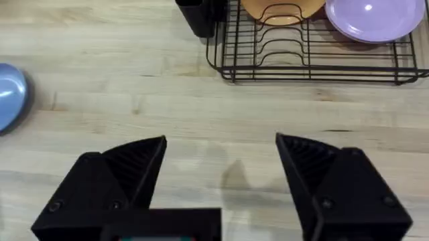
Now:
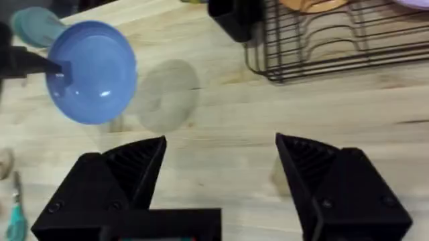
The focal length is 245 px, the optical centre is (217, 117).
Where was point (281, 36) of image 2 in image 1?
[240, 40]
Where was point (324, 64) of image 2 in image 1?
[273, 72]
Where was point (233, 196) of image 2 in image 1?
[174, 187]
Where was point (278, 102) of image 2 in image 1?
[229, 100]
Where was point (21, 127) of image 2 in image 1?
out of view
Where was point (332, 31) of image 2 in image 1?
[284, 44]
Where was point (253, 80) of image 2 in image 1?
[207, 76]
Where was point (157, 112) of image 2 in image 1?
[101, 94]
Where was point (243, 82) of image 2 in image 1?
[198, 76]
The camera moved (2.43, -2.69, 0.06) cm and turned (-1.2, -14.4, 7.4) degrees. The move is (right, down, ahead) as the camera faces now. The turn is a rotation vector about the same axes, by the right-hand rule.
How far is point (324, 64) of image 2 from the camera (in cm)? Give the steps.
In image 1: (273, 72)
Lens distortion: small
Without the rotation = (273, 72) rotated by (1.2, 14.4, -7.4) degrees = (336, 50)
Disparity in y = 50 − 64 = -14 px
Pixels from centre = 50 − 117 = -67 px
Depth = (focal length × move down − pixels from centre × move ahead) ÷ disparity = (245 × (-2.69) − (-67) × 0.06) ÷ (-14) = (-659.05 − (-4.02)) ÷ (-14) = -655.03 ÷ (-14) = 46.8 cm
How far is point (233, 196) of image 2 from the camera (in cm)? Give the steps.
In image 1: (174, 187)
Lens distortion: small
Without the rotation = (174, 187) rotated by (1.2, 14.4, -7.4) degrees = (245, 182)
Disparity in y = 182 − 196 = -14 px
Pixels from centre = 182 − 117 = 65 px
Depth = (focal length × move down − pixels from centre × move ahead) ÷ disparity = (245 × (-2.69) − 65 × 0.06) ÷ (-14) = (-659.05 − 3.9) ÷ (-14) = -662.95 ÷ (-14) = 47.4 cm
